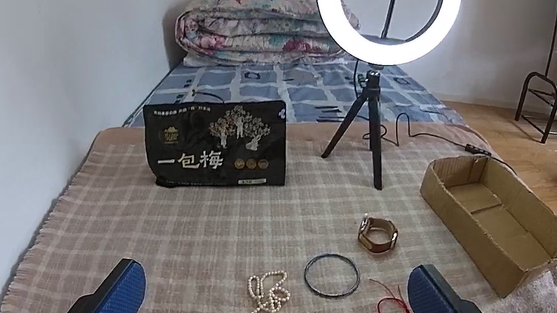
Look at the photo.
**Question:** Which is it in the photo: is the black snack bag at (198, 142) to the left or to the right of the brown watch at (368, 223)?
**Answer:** left

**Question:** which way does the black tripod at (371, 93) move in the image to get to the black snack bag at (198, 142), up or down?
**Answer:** down

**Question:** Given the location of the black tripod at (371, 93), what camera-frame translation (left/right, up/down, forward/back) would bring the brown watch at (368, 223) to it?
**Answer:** 3.0 centimetres to the right, 21.2 centimetres up, 7.5 centimetres forward

